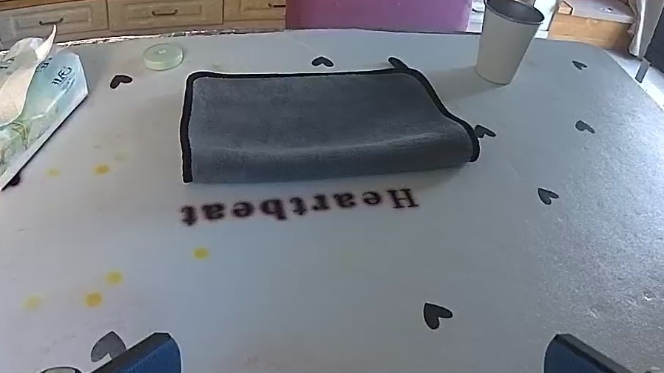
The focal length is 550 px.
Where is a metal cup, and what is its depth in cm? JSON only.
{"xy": [505, 41], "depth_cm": 67.3}
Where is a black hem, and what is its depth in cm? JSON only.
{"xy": [184, 131], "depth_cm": 51.6}
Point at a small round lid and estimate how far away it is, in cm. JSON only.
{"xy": [165, 56], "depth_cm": 63.2}
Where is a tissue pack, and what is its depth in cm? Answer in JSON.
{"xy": [9, 115], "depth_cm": 44.7}
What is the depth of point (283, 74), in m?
0.639
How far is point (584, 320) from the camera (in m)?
0.448
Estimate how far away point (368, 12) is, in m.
2.007
